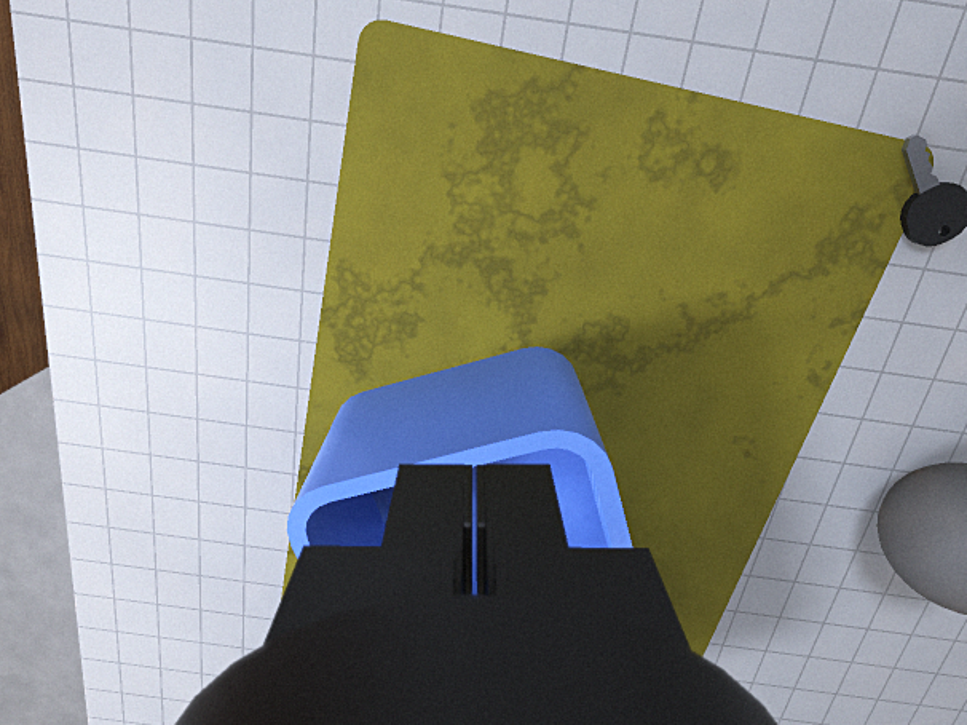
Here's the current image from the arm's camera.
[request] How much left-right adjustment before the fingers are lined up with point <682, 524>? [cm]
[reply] Right: 9.4 centimeters
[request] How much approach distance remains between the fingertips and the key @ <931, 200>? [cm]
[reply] 11.7 centimeters
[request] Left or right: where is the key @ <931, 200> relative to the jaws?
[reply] Right
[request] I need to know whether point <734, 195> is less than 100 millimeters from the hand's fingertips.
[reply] No
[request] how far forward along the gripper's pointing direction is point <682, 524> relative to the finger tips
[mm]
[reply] 122 millimeters
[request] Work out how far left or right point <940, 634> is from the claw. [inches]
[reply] Right: 8.7 inches
